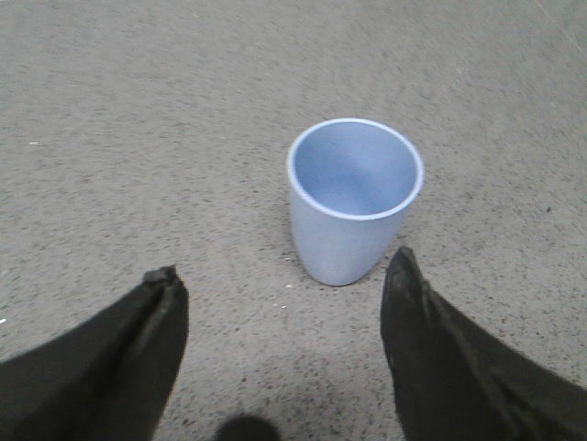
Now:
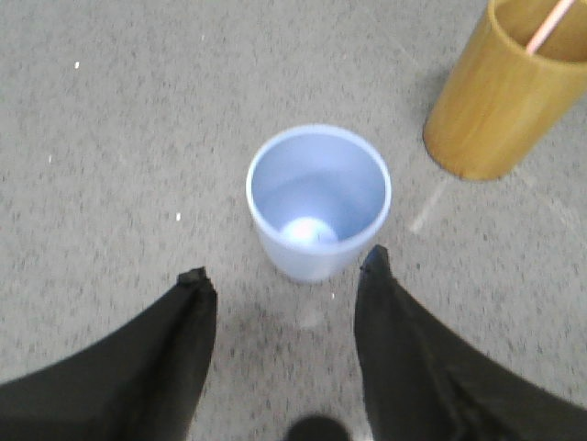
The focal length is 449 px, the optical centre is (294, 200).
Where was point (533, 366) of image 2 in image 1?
out of view
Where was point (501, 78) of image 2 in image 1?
out of view
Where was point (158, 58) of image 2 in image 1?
[417, 76]
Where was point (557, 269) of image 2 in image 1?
out of view
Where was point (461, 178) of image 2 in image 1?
out of view
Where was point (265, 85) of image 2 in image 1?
[510, 118]
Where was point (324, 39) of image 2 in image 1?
[570, 96]
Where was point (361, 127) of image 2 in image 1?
out of view
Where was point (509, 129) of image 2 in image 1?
out of view
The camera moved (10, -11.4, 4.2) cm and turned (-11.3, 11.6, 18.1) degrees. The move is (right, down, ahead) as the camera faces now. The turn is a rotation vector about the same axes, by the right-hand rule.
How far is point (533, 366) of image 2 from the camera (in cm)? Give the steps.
Same point in image 1: out of view, so can't triangulate
Depth ≈ 30.3 cm
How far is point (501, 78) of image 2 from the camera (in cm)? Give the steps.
Same point in image 1: out of view, so can't triangulate
Depth ≈ 27.6 cm
